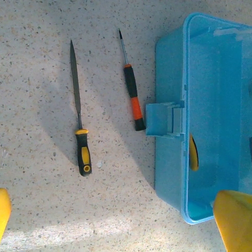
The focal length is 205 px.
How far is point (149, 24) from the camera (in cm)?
30.7
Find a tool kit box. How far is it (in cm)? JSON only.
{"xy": [213, 105], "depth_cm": 36.1}
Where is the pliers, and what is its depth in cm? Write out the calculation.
Position in the image: (194, 153)
Edge pixels: (192, 135), (194, 170)
Size in the image = sqrt((194 - 192)^2 + (170 - 135)^2) = 35 px
Real size: about 6.0 cm
Depth = focal length * real size / size in the image = 205 * 6.0 / 35 = 35.1 cm
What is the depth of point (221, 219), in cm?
8.7
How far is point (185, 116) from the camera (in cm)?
25.0
